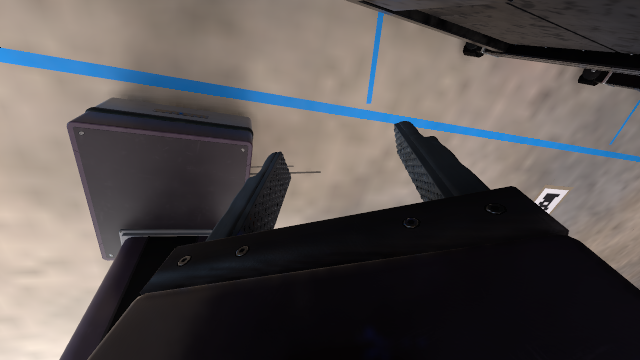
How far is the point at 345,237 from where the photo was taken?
0.068 metres

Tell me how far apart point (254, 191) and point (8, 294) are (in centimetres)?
153.6

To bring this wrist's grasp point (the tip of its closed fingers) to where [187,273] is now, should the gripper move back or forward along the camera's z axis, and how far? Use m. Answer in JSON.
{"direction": "back", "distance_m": 0.110}

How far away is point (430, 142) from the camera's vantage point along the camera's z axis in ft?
0.423

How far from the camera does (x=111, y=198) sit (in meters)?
0.636

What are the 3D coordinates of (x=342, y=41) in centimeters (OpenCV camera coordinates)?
(7.3, -45.1, 80.2)

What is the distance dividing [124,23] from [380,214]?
88.9cm

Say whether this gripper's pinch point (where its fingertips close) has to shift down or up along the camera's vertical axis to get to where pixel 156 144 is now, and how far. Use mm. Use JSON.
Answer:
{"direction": "up", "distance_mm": 65}

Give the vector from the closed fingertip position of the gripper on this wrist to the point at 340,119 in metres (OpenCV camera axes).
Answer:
(0.064, -0.211, 0.760)

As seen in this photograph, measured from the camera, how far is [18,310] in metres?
1.030

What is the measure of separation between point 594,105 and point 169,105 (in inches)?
76.28

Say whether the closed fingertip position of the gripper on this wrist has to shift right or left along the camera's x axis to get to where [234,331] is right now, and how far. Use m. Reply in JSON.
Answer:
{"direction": "left", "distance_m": 0.032}

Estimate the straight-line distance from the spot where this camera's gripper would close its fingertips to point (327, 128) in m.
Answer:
0.787

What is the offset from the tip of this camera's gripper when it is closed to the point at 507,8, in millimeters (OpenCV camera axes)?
(318, -283, 252)

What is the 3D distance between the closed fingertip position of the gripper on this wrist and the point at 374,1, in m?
0.218

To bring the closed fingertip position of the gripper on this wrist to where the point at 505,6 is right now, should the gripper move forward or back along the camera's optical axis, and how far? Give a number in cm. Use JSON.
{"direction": "forward", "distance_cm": 24.4}

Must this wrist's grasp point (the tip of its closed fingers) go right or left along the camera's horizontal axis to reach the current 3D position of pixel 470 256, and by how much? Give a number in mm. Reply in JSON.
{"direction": "right", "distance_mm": 17}

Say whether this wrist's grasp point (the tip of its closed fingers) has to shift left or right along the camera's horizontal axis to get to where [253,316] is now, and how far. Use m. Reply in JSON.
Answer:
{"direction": "left", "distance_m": 0.029}

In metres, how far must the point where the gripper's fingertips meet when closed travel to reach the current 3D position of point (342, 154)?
0.853

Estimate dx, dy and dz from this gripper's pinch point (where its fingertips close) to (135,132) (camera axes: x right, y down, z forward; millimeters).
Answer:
(-442, -90, 387)
